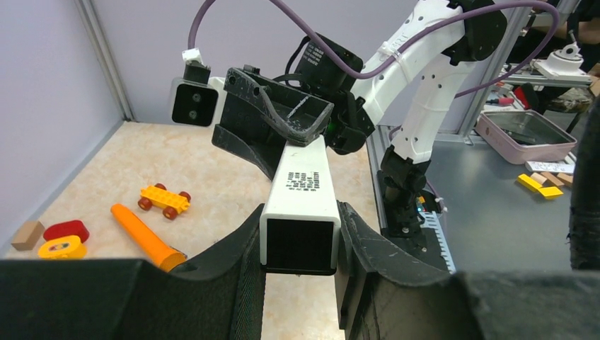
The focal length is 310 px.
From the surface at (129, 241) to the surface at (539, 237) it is 84.2 cm.
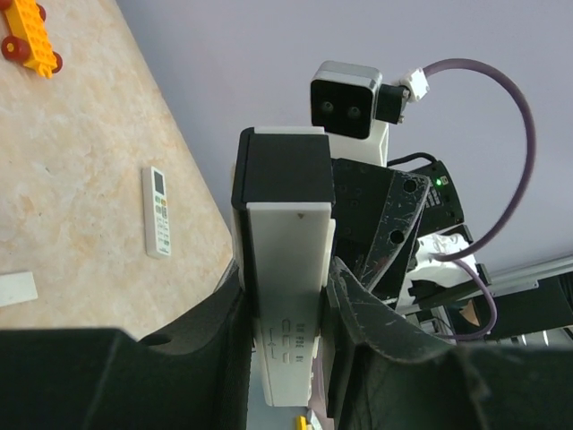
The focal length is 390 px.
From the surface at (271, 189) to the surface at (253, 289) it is 3.3 cm.
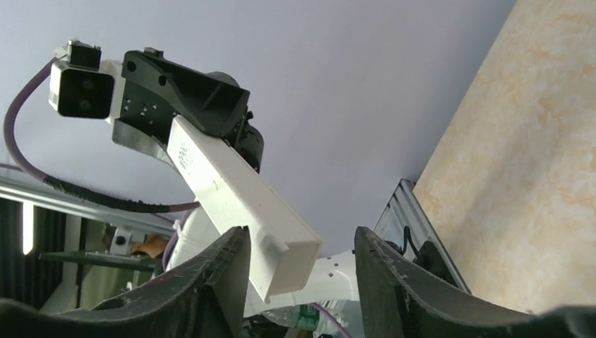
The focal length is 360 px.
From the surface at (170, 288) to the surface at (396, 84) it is 70.7 cm.
